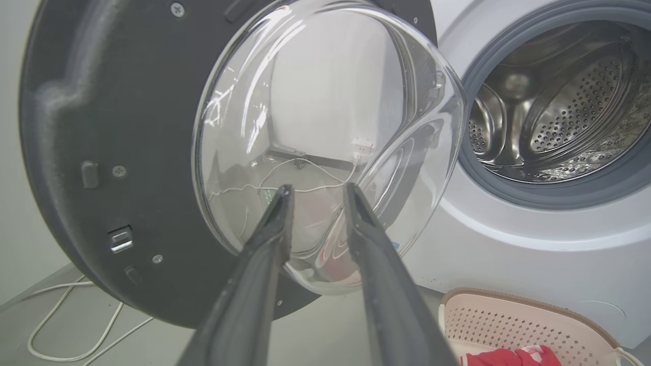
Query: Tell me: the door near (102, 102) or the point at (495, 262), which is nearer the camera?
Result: the door near (102, 102)
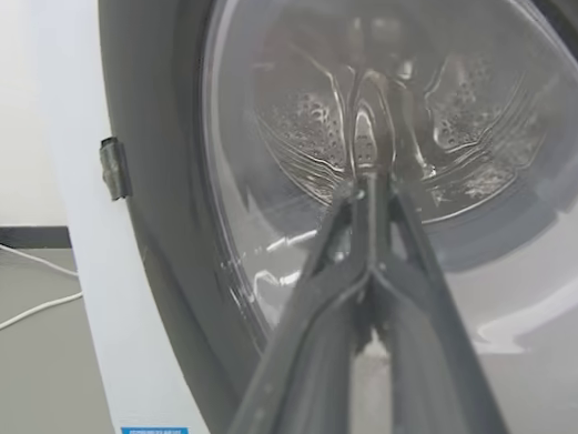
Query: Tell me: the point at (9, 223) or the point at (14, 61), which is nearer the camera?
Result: the point at (14, 61)
